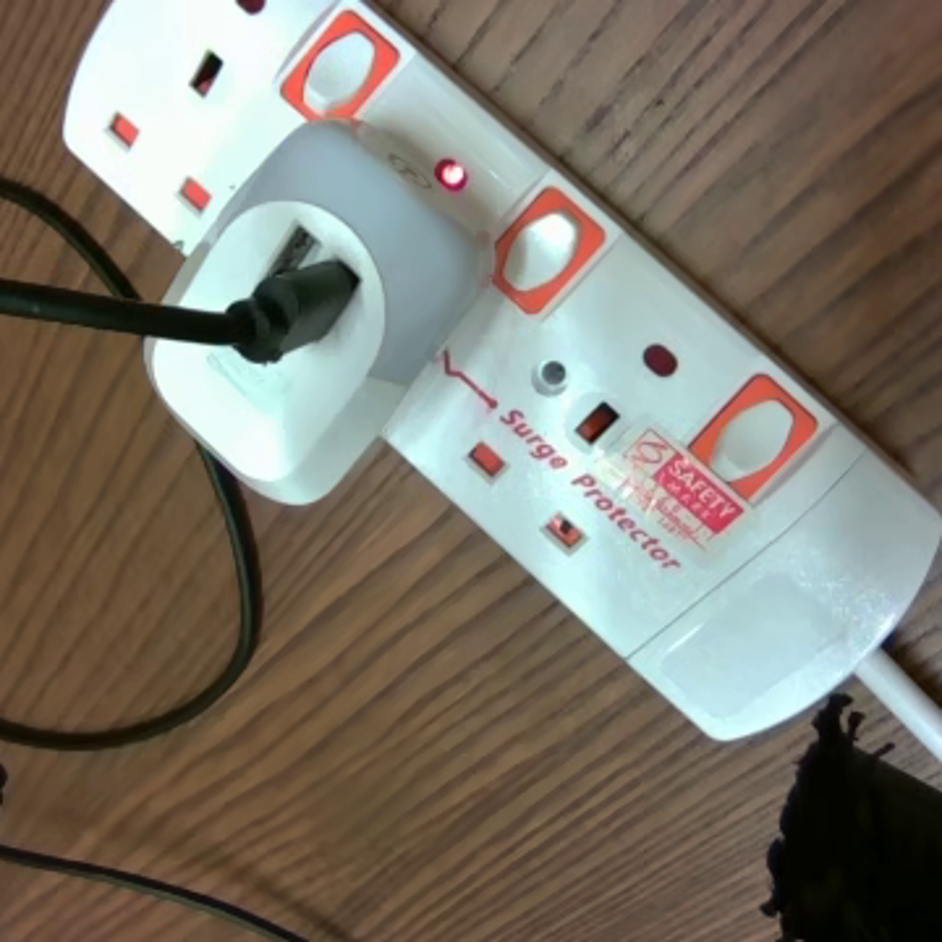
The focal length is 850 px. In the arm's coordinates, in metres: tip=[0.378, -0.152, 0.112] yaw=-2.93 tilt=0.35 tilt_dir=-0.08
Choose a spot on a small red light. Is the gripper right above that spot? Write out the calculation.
Small red light: at (448, 171)
Going straight down, the gripper lands at: (534, 498)
Offset right in the image ≈ -0.021 m
Offset up in the image ≈ 0.066 m
Image right, in the arm's axes = (cos(yaw), sin(yaw)) = (cos(-2.93), sin(-2.93)) = (-0.978, -0.210)
Image up, in the arm's axes = (-sin(yaw), cos(yaw)) = (0.210, -0.978)
Move = offset right · image right + offset up · image up = -0.021 · (-0.978, -0.210) + 0.066 · (0.210, -0.978) = (0.034, -0.060) m
New position = tip + move = (0.378, -0.152) + (0.034, -0.060) = (0.412, -0.212) m
Length of the move = √(0.034² + (-0.060)²) = 0.069 m
Lined up (within 0.02 m)? 0.069 ≥ 0.02, so no
